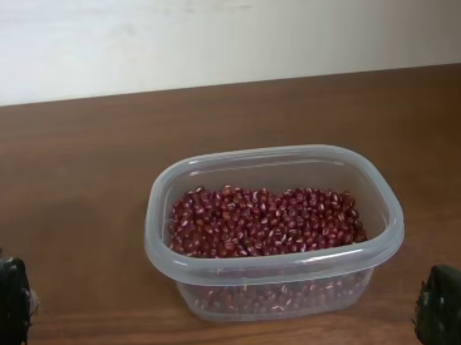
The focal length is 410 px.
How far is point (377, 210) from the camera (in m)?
0.267
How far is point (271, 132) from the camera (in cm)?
49.6
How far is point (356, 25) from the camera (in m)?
0.606
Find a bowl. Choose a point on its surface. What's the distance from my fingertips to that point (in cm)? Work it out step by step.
Where the fingertips would meet: pixel (229, 281), depth ≈ 9.5 cm
Bowl: pixel (302, 284), depth ≈ 24.2 cm
Forward = object depth - fingertip depth = 24.2 - 9.5 = 14.7 cm
Right of the fingertips ≈ 4.3 cm
Down from the fingertips ≈ 5.6 cm
Distance = √(forward² + right² + down²) = √(14.7² + 4.3² + 5.6²) = 16.3 cm
